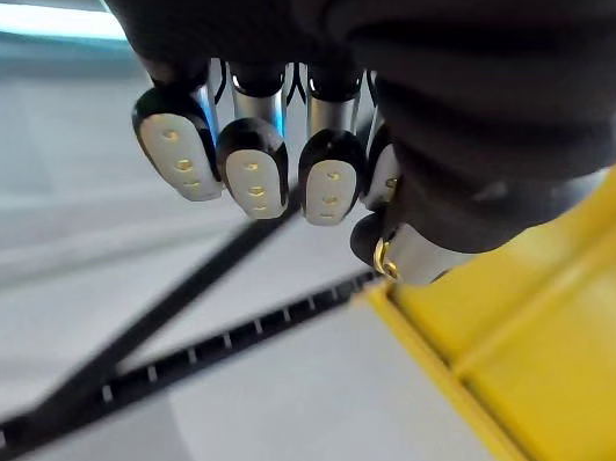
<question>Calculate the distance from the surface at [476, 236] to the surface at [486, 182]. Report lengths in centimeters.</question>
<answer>1.6</answer>
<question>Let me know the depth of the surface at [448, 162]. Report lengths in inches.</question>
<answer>2.2</answer>
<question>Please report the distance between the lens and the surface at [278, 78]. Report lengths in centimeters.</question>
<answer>10.8</answer>
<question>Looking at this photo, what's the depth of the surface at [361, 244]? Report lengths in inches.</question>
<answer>5.3</answer>
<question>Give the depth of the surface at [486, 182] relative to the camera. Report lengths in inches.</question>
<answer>2.4</answer>
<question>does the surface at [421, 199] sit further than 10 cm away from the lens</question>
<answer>No</answer>
